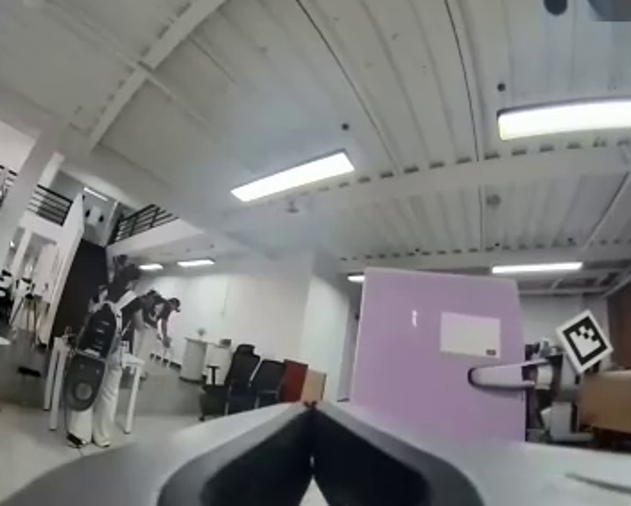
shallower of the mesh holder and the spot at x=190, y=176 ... Not in frame
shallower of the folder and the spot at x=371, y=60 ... The folder
